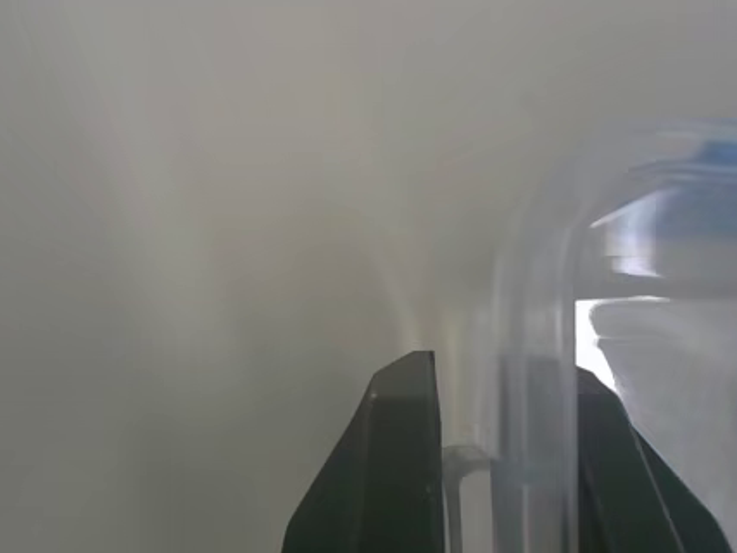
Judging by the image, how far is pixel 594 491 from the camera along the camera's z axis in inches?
2.61

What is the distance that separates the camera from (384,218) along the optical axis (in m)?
0.14

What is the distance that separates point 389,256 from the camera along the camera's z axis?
0.13m

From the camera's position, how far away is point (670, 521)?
0.207ft

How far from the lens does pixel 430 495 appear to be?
2.55 inches

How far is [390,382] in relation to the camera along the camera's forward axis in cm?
8.1

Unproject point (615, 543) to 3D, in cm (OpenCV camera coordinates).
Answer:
(2.3, 2.5, 6.1)

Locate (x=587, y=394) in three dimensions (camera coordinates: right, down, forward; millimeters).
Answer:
(26, 14, 79)

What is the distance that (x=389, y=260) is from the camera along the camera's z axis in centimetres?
13.3

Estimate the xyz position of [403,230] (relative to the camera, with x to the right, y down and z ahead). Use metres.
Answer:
(0.007, -0.009, 0.134)

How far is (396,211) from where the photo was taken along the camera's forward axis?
13.5 cm

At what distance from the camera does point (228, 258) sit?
13.3 centimetres
